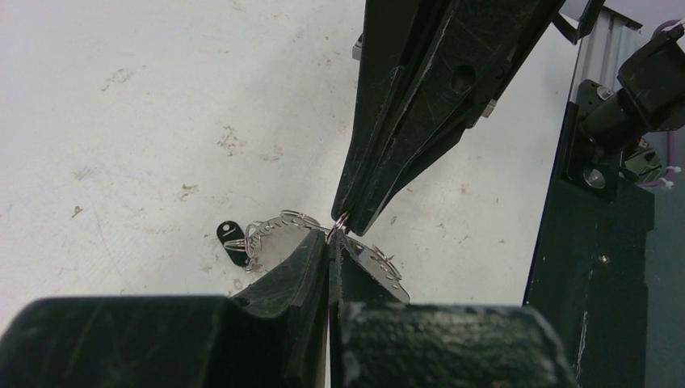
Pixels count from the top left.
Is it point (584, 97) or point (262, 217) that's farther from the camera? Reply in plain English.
Depth comparison of point (584, 97) and point (262, 217): the farther is point (584, 97).
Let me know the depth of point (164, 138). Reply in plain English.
The distance from the camera to point (164, 138) is 359 millimetres.
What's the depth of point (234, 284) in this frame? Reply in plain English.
Along the camera's viewing axis, point (234, 284) is 312 millimetres out.
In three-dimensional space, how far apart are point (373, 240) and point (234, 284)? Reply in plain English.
The estimated distance from point (234, 284) to point (373, 240) is 140 millimetres.
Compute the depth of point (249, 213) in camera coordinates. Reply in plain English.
Point (249, 213) is at a depth of 342 millimetres.
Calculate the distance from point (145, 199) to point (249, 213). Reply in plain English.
Between point (145, 199) and point (249, 213), the distance is 97 millimetres.
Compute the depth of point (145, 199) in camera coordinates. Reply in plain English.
Along the camera's viewing axis, point (145, 199) is 329 millimetres out.
